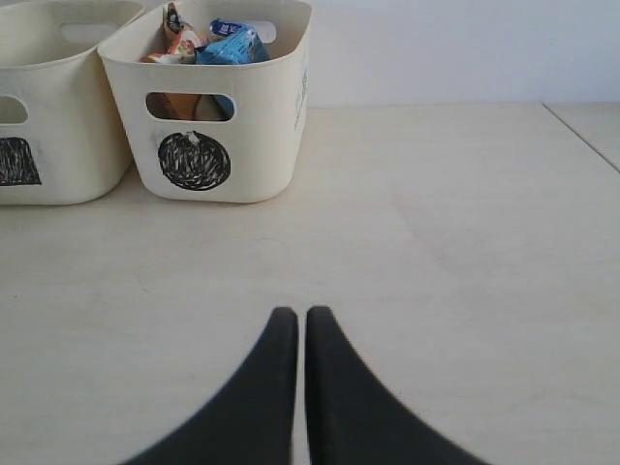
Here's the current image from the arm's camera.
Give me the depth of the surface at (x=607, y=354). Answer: roughly 32.6 cm
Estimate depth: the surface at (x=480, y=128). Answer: roughly 61.7 cm
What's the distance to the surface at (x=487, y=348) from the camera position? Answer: roughly 33.1 cm
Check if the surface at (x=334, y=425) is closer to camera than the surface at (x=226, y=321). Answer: yep
